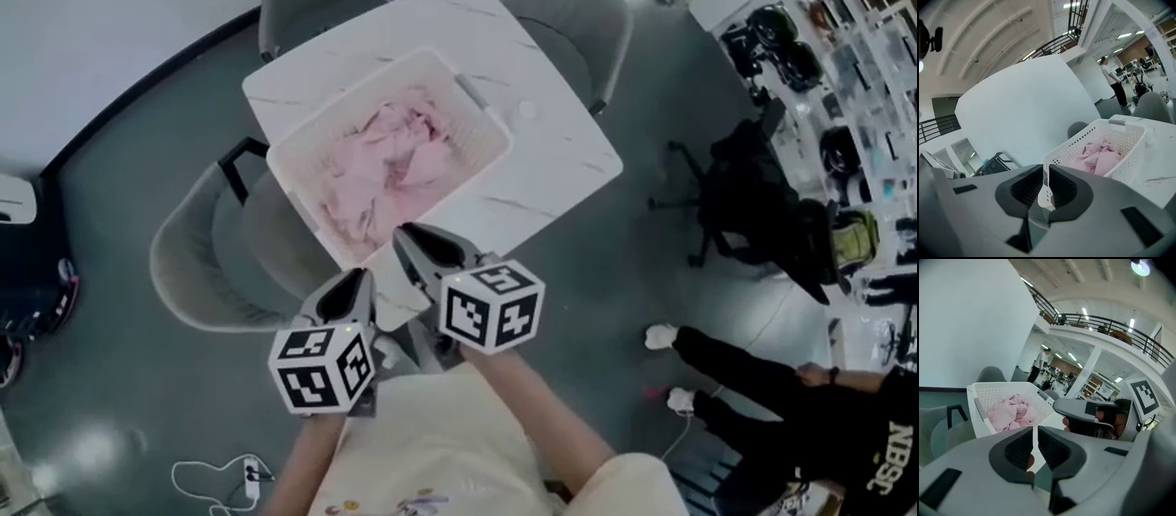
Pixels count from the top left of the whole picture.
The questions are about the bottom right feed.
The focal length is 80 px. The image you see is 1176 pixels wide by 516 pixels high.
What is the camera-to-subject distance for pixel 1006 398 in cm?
37.4

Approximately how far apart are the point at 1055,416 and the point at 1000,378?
83.1cm

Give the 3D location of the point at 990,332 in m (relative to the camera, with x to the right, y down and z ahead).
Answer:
(-0.907, -0.932, 0.881)

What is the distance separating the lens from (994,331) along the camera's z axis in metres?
0.913

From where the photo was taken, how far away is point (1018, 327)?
3.822 ft

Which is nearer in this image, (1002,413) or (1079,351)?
(1002,413)

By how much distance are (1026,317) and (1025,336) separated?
38.4cm

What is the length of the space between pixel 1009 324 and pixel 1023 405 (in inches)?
58.72

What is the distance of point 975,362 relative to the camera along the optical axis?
0.944 m

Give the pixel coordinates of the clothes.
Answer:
(1009, 412)

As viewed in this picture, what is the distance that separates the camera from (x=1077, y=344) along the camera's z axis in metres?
3.536

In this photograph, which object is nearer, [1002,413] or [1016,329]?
[1002,413]

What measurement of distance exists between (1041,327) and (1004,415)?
12.912 ft

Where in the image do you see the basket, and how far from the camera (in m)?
(992, 393), 0.291 m

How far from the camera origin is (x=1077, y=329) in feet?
7.997

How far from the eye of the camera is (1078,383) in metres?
2.629

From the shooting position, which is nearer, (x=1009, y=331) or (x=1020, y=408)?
(x=1020, y=408)

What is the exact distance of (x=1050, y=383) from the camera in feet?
9.375

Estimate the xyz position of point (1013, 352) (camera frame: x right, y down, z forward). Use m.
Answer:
(-0.679, -0.738, 1.405)
